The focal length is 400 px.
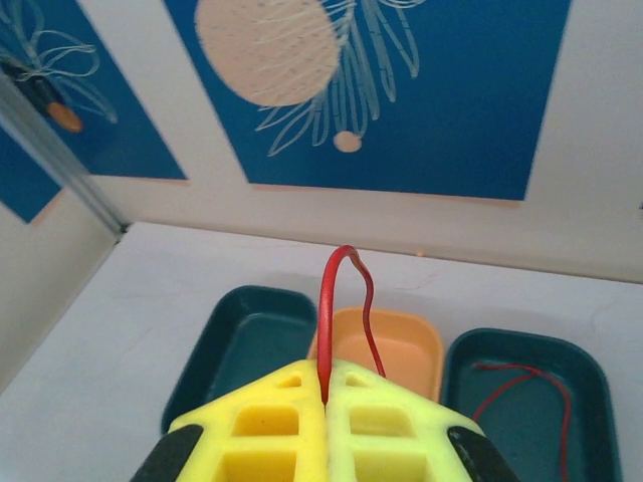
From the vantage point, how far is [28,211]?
727 millimetres

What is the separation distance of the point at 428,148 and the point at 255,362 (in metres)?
0.39

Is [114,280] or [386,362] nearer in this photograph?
[386,362]

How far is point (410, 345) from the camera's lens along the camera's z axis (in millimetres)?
545

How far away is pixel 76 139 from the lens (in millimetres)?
711

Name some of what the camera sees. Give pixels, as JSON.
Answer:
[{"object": "red cable", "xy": [326, 301]}]

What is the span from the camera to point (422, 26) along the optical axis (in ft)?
1.25

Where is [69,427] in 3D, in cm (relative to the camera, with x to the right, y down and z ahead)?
(-37.6, 28.0, 58.8)

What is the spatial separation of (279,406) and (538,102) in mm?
442

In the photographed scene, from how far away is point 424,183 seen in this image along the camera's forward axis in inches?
21.22

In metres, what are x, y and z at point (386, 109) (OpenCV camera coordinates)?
(0.079, -0.156, 0.469)

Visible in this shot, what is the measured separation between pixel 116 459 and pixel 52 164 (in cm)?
54.6

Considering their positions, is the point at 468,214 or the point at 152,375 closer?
the point at 468,214

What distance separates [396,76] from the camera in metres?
0.43

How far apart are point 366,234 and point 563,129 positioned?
327 millimetres

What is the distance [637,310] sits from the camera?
515mm

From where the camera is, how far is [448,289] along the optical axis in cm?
59.6

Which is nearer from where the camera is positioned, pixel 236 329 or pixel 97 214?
pixel 236 329
